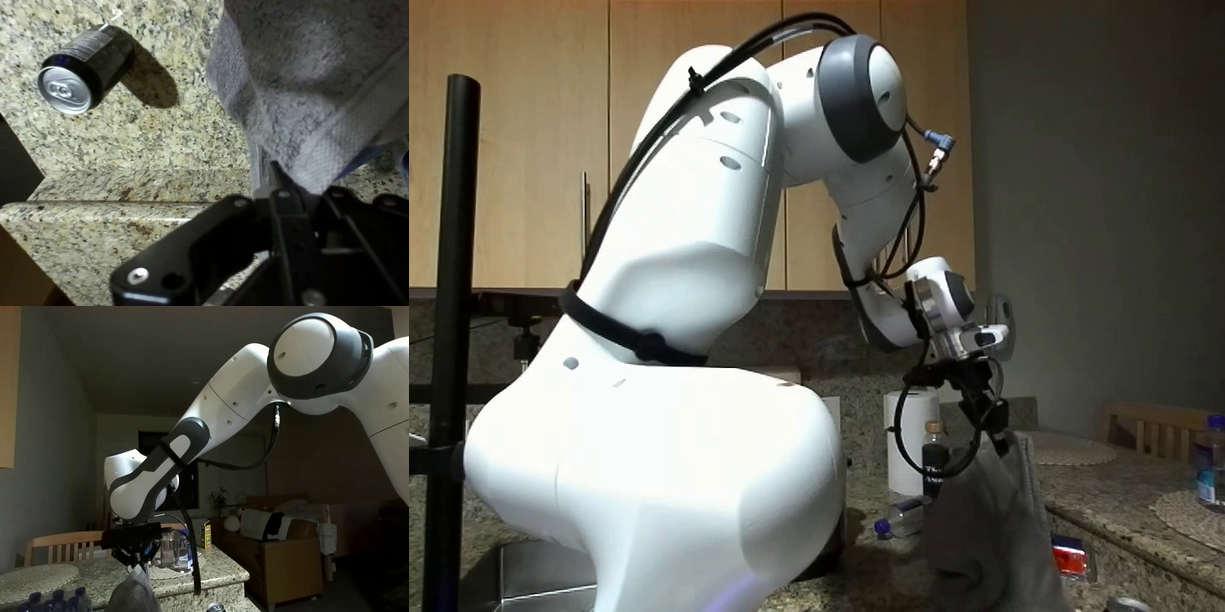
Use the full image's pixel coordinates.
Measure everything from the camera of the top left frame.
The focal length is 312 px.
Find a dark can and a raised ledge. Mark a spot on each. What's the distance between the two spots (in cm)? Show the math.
Dark can: at (79, 70), depth ≈ 31.2 cm
Raised ledge: at (105, 211), depth ≈ 47.5 cm
Difference in the image plane ≈ 17.7 cm
Depth difference = 47.5 - 31.2 = 16.3 cm
Total distance = sqrt(difference in the image plane^2 + depth difference^2) = sqrt(17.7^2 + 16.3^2) = 24.1 cm
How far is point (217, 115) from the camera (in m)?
0.468
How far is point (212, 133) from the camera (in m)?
0.490
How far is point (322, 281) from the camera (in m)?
0.074
